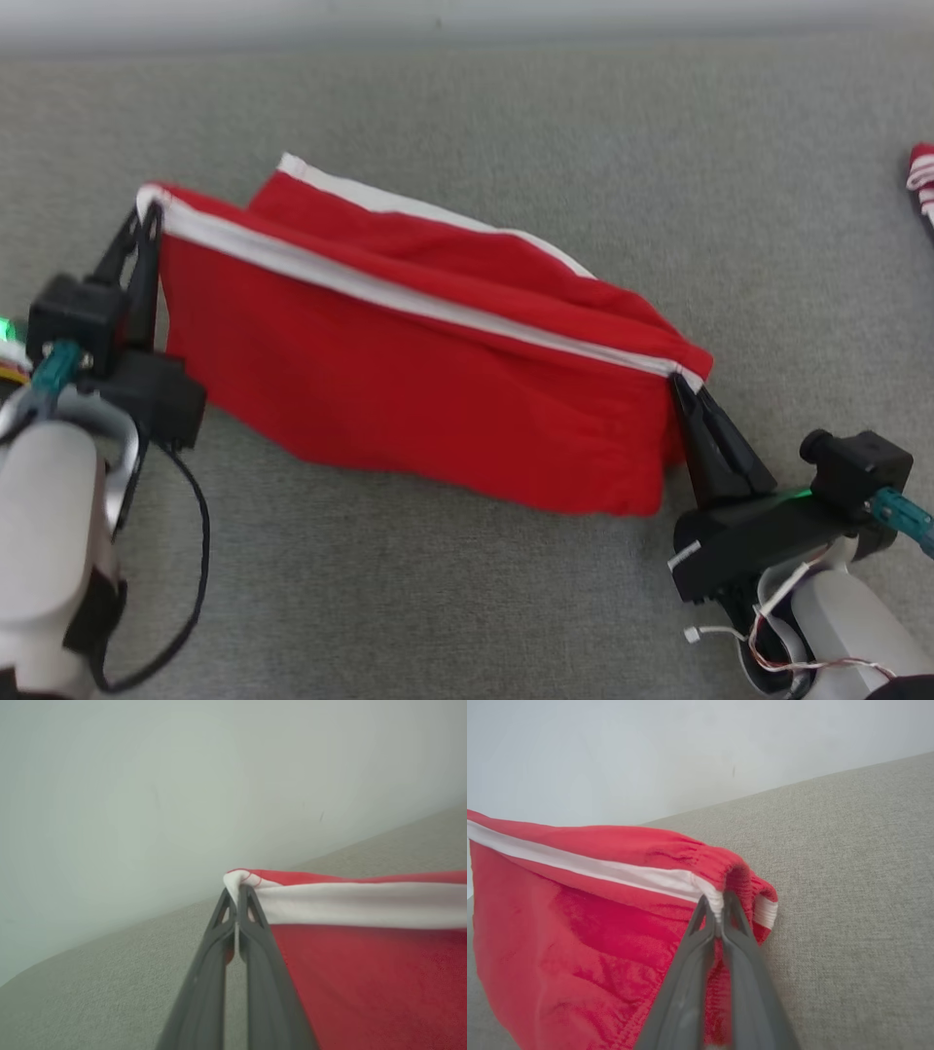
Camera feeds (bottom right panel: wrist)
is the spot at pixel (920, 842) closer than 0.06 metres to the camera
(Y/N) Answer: N
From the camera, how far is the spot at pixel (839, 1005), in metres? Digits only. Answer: 0.094
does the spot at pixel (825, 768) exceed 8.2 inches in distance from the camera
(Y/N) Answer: Y
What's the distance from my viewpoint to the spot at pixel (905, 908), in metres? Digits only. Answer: 0.113
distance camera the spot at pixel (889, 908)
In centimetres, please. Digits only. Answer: 11.7
